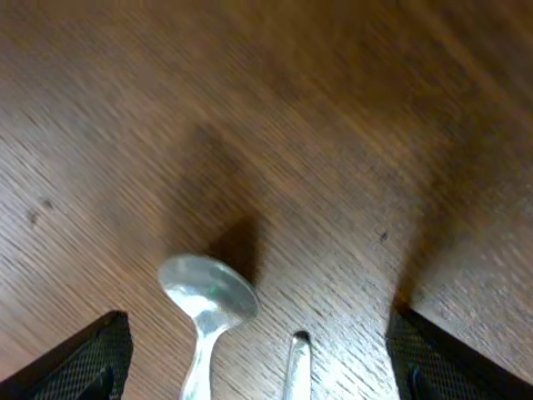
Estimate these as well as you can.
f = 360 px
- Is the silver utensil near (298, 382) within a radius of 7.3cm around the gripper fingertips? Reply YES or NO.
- YES
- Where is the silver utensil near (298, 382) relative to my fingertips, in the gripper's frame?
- 1.2cm right, 3.1cm down and 0.7cm forward
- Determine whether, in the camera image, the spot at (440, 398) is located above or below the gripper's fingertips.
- below
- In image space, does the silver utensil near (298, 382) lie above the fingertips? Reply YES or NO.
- NO
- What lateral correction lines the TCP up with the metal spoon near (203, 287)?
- 1.6cm left
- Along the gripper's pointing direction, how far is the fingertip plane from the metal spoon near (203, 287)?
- 0.9cm
